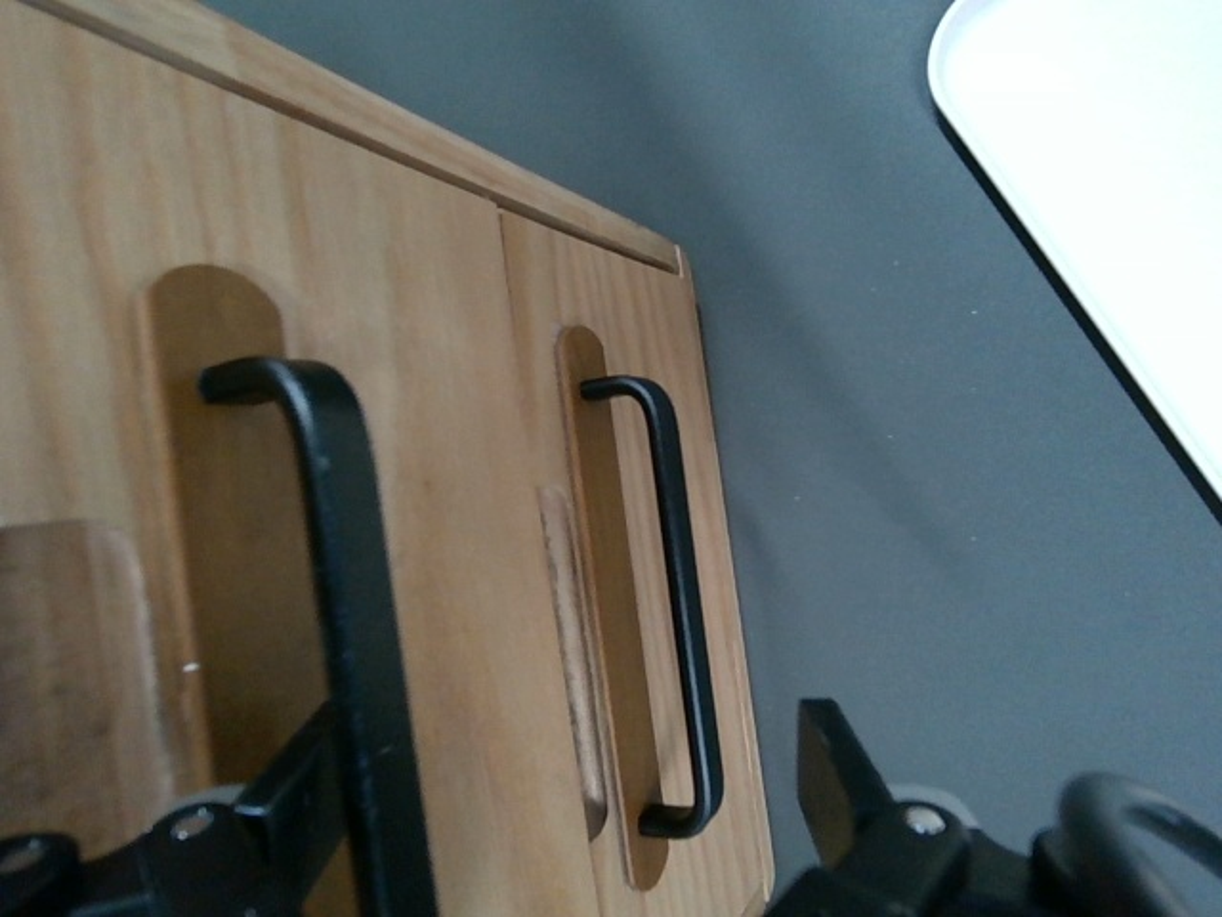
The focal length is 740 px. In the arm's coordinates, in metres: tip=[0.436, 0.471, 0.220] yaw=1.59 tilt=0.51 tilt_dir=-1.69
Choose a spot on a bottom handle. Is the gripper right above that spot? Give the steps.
Bottom handle: at (680, 612)
Going straight down, the gripper lands at: (835, 539)
Error right in the image ~ -0.025 m
Error up in the image ~ -0.008 m
Image right, in the arm's axes = (cos(yaw), sin(yaw)) = (cos(1.59), sin(1.59)) = (-0.019, 1.000)
Image up, in the arm's axes = (-sin(yaw), cos(yaw)) = (-1.000, -0.019)
Move = error right * image right + error up * image up = -0.025 * (-0.019, 1.000) + (-0.008) * (-1.000, -0.019) = (0.008, -0.025) m
Goal = tip + move = (0.436, 0.471) + (0.008, -0.025) = (0.444, 0.446) m
Length of the move = sqrt(0.008**2 + (-0.025)**2) = 0.026 m
Lined up (within 0.02 m)? 0.026 >= 0.02, so no
